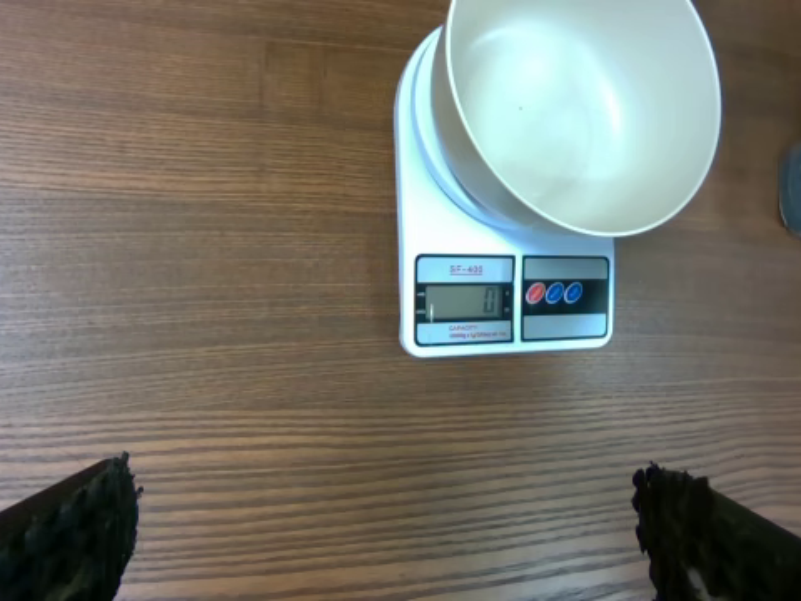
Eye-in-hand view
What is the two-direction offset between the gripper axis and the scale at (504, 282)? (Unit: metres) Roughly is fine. Right by 0.07 metres / down by 0.07 metres.
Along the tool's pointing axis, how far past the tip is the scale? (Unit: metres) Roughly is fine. About 0.24 metres.
